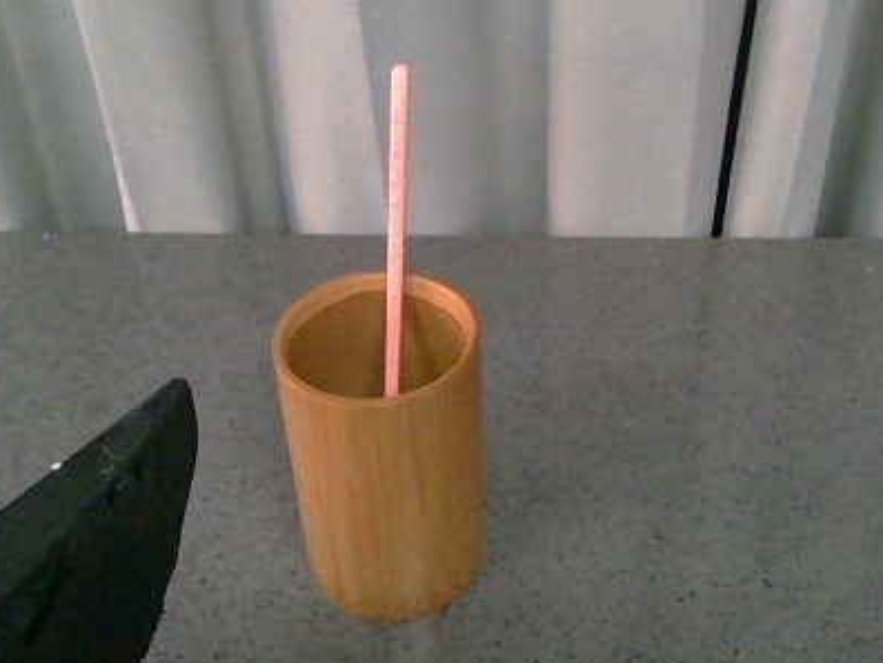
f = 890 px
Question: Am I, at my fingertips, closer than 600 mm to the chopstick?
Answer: yes

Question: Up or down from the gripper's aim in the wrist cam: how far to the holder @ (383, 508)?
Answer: 201 mm down

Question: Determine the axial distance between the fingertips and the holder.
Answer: about 160 mm

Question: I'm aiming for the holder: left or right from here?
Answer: left

